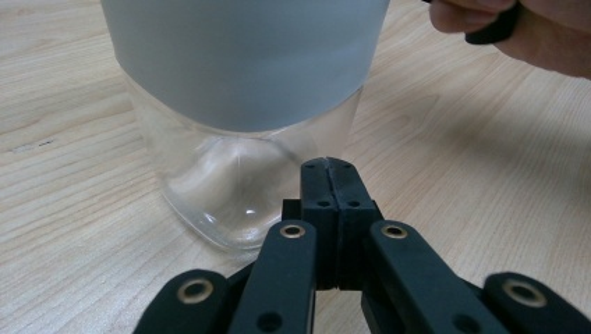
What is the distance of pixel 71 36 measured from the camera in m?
0.294

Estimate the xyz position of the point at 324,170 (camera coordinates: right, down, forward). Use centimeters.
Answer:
(1.1, 0.1, 12.2)

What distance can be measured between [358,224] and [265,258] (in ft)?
0.100

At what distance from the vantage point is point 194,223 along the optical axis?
19.1cm

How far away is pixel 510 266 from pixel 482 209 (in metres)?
0.046

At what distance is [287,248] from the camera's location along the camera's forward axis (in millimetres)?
68

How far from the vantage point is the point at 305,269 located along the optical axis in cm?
6.1

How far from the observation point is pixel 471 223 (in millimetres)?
223

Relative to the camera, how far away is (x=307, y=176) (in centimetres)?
11.3

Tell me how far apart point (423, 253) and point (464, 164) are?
0.776ft

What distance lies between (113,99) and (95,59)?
0.072m

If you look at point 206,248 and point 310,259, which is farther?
point 206,248

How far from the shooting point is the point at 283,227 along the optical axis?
76mm

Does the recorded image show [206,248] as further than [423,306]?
Yes

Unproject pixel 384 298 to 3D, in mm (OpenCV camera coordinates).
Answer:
(21, 31, 72)

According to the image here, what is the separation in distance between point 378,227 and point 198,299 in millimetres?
45

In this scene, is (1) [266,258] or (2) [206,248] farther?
(2) [206,248]

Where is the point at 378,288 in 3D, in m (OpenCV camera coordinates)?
(0.020, 0.030, 0.074)

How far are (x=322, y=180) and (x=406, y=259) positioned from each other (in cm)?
4.8

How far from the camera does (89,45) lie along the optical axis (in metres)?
0.303

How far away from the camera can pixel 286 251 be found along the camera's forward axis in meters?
0.066
